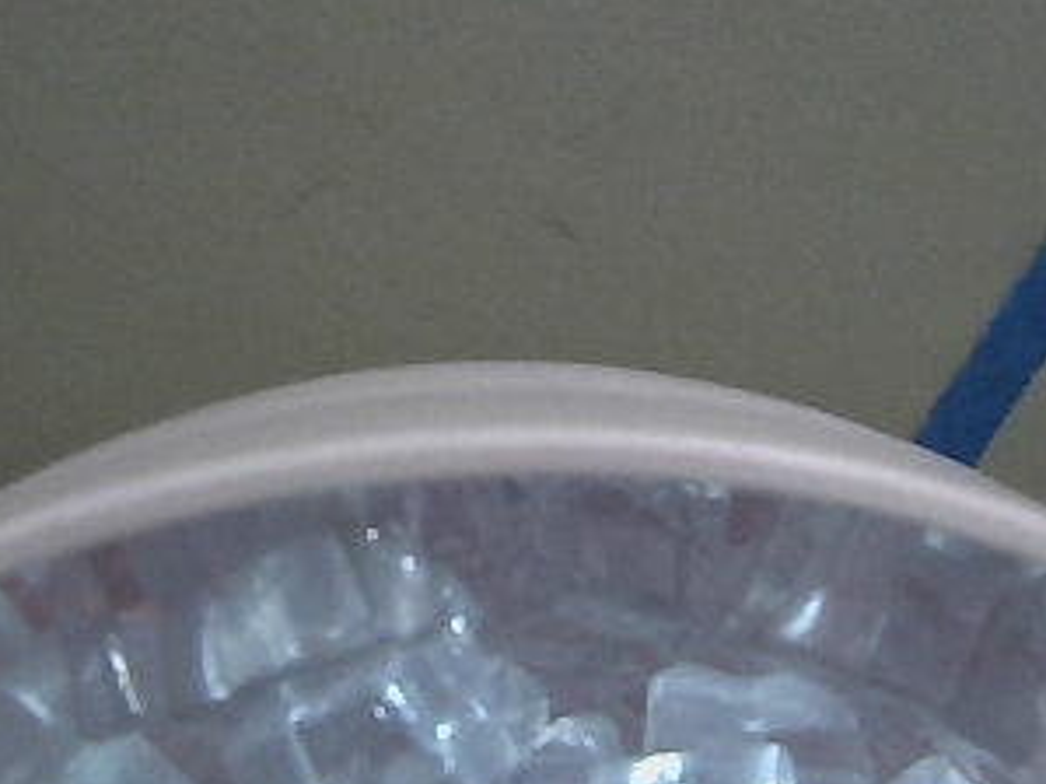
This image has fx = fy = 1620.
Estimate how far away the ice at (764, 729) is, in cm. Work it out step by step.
True span ≈ 2.4 cm
Edge pixels: (657, 679), (872, 780)
Apparent span = √((872 - 657)² + (780 - 679)²) = 238 px
Distance = focal length · true span / apparent span = 1620 · 2.4 / 238 = 16.3 cm
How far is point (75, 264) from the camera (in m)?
0.206
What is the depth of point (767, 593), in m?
0.161
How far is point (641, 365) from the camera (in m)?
0.216
